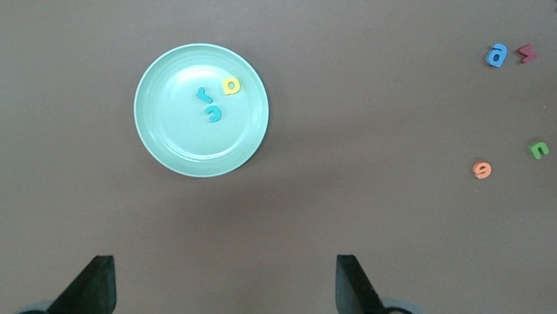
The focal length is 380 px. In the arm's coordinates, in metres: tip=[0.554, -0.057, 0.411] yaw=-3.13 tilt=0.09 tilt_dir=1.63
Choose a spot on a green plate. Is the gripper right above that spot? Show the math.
Green plate: at (196, 143)
Going straight down, the gripper lands at: (242, 115)
Error right in the image ≈ -0.070 m
Error up in the image ≈ -0.042 m
Image right, in the arm's axes = (cos(yaw), sin(yaw)) = (cos(-3.13), sin(-3.13)) = (-1.000, -0.012)
Image up, in the arm's axes = (-sin(yaw), cos(yaw)) = (0.012, -1.000)
Move = error right · image right + error up · image up = -0.070 · (-1.000, -0.012) + (-0.042) · (0.012, -1.000) = (0.069, 0.043) m
Target = tip + move = (0.554, -0.057) + (0.069, 0.043) = (0.623, -0.014) m
Length of the move = √(0.069² + 0.043²) = 0.081 m
Lined up (within 0.02 m)? 0.081 ≥ 0.02, so no
